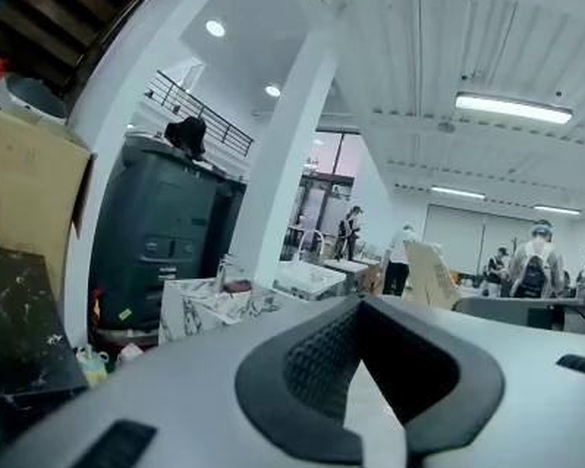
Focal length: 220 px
**Question:** How far away from the viewer does the spot at pixel x=296, y=126 sit (cm)? Round it. Say it as you would aloud.
**Answer:** one hundred twenty-nine centimetres

**Question:** How far away from the viewer does the spot at pixel x=464, y=175 sit (cm)? Round it. Say it as you would aloud.
**Answer:** three hundred fifty-nine centimetres

**Question:** How far away from the viewer does the spot at pixel x=255, y=273 sit (cm)? Round it. Say it as you would aloud.
**Answer:** one hundred thirty-three centimetres

**Question:** How far away from the viewer does the spot at pixel x=481, y=88 sit (cm)? Round it. Say it as you would aloud.
**Answer:** one hundred forty centimetres

**Question:** How far away from the viewer does the spot at pixel x=198, y=231 sit (cm)? Round it. Say it as you would aloud.
**Answer:** one hundred thirty-two centimetres

